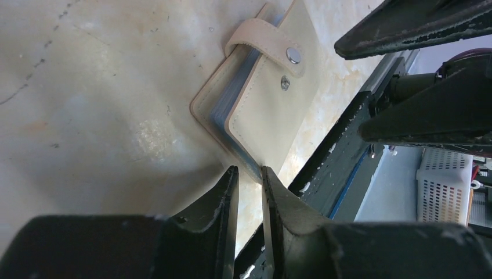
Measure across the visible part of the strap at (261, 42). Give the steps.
Real span ≈ 4.2 cm
Edges: (232, 34), (303, 55)
Span in pixels = √((303 - 232)² + (55 - 34)²) = 74 px
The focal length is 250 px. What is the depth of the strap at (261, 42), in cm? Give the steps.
Distance = focal length · real span / span in pixels = 250 · 4.2 / 74 = 14.2 cm
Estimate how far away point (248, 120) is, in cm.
13.3
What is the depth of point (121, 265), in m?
0.033
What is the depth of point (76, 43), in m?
0.093
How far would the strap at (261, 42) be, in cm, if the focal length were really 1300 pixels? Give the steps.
Distance = focal length · real span / span in pixels = 1300 · 4.2 / 74 = 73.8 cm
